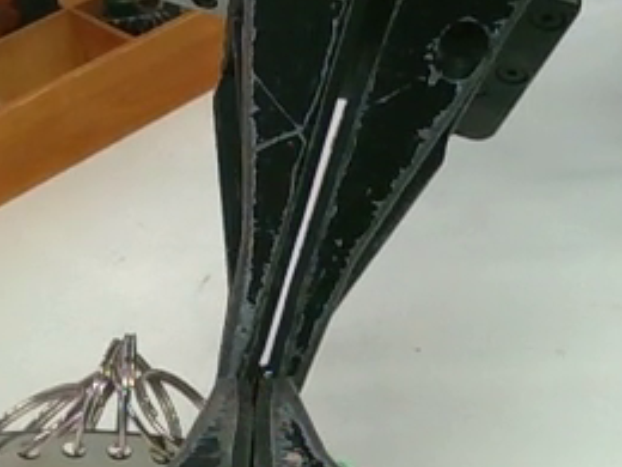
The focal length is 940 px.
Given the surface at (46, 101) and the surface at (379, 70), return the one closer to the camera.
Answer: the surface at (379, 70)
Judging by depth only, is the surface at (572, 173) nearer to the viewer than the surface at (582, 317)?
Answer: no
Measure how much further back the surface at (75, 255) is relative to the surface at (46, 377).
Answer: 6.6cm
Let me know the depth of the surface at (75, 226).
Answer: 47.6cm
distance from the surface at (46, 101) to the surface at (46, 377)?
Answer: 17.0cm
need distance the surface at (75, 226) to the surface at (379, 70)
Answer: 36.0cm
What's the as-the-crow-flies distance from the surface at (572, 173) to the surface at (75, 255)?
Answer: 24.2cm
